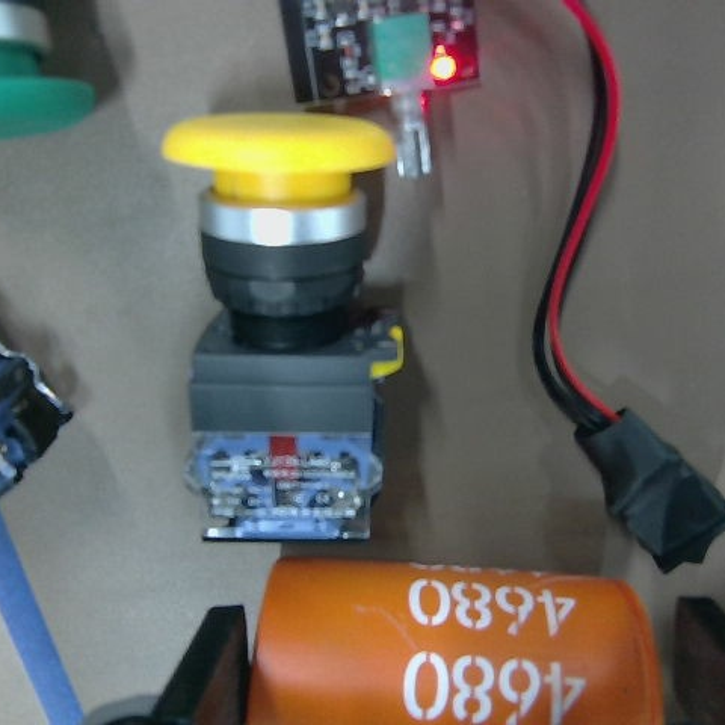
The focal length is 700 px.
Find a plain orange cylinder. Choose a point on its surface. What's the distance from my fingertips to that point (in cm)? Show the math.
Where the fingertips would meet: at (455, 616), depth ≈ 16.0 cm
Plain orange cylinder: at (364, 642), depth ≈ 12.9 cm
Forward = object depth − fingertip depth = 12.9 − 16.0 = -3.1 cm
Right of the fingertips ≈ -1.9 cm
Down from the fingertips ≈ -0.6 cm
Distance = √(forward² + right² + down²) = √((-3.1)² + (-1.9)² + (-0.6)²) = 3.7 cm
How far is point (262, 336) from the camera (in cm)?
12.4
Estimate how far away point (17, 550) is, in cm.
16.9
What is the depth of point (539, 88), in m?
0.136
